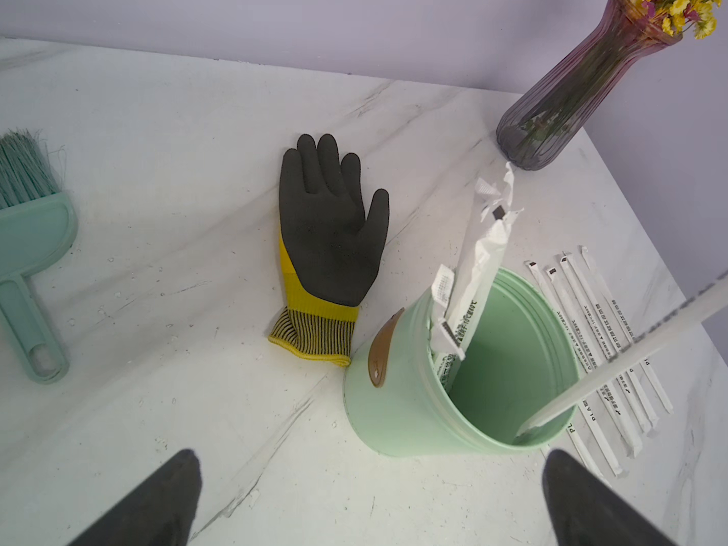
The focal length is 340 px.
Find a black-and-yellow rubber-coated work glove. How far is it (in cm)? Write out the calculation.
Location: (334, 239)
Edge pixels: (323, 360), (337, 147)
Span in pixels = sqrt((337 - 323)^2 + (360 - 147)^2) = 213 px
Actual span: about 22.3 cm
Depth = focal length * actual span / span in pixels = 340 * 22.3 / 213 = 35.6 cm
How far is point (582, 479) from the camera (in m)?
0.081
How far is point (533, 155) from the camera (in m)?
0.528
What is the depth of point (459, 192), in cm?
47.5
